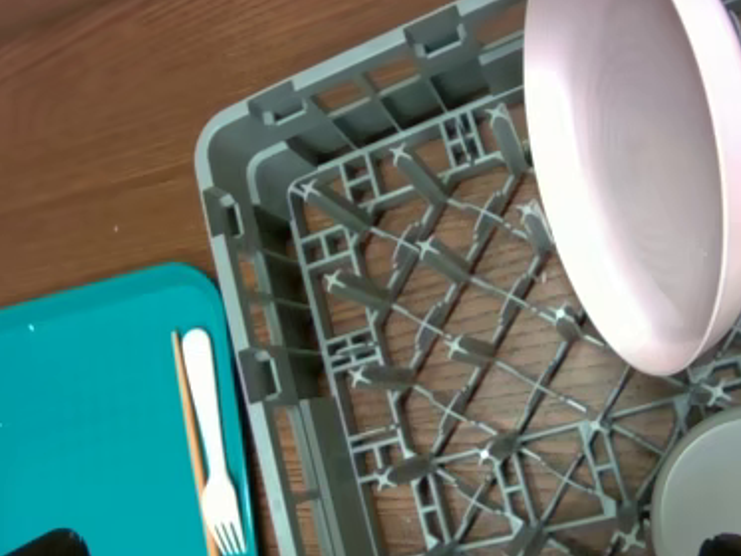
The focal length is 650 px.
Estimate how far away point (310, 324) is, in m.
0.422
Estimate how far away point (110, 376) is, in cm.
49.1
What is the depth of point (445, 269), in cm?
39.6
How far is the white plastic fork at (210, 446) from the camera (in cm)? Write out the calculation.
Actual span ~ 15.6 cm
Edge pixels: (190, 333), (229, 554)
Apparent span = sqrt((229 - 190)**2 + (554 - 333)**2) = 224 px
Distance from the camera = focal length * actual span / apparent span = 650 * 15.6 / 224 = 45.3 cm
